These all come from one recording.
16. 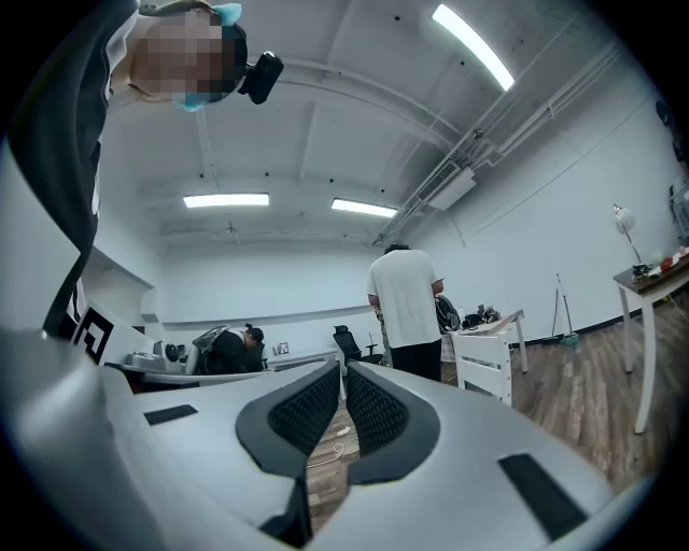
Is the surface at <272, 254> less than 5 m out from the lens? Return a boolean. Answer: true
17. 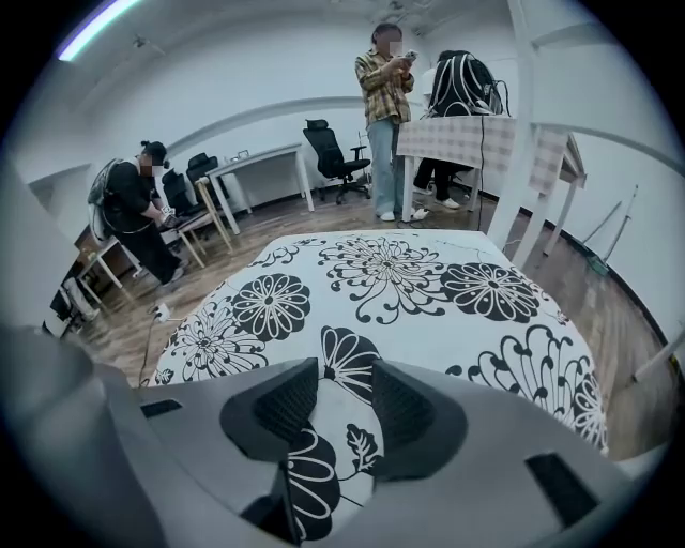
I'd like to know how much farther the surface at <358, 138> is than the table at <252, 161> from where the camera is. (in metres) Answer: about 0.90 m
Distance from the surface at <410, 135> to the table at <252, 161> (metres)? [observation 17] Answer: about 1.38 m
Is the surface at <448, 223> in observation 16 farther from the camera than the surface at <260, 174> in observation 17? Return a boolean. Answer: true
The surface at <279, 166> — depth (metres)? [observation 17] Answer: about 2.07 m
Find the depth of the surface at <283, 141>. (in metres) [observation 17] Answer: about 1.84 m
